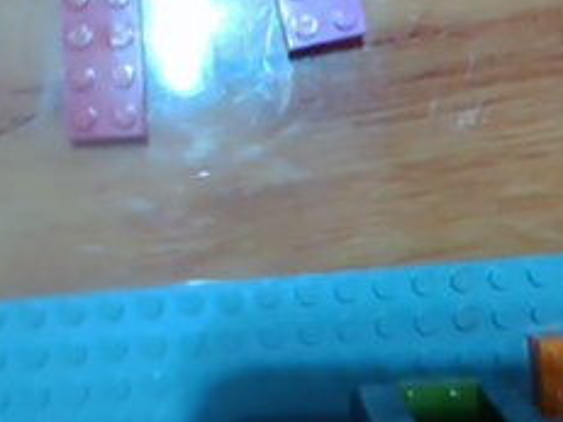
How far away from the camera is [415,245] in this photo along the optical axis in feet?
0.75

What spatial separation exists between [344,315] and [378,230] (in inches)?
0.75

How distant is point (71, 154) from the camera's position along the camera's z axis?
224 millimetres

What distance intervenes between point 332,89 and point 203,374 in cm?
6.4

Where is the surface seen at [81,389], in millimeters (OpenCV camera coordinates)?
(-40, 36, 221)

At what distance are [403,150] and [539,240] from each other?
0.03 m

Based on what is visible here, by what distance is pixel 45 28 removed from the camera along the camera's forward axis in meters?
0.22

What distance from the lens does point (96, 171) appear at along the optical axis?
225mm

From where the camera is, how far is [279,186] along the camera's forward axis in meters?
0.23

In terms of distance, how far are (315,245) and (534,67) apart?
59 mm

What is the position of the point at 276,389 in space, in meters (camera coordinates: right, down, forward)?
(-0.001, 0.036, 0.223)

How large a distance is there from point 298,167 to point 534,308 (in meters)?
0.06

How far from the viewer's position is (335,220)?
228mm

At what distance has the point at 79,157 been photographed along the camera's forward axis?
22.5 cm

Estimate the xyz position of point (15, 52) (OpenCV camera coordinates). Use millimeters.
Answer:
(-54, -32, 224)

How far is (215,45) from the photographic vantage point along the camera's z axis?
22.6cm

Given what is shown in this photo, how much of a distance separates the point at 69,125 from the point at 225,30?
0.04m

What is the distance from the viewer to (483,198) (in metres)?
0.23
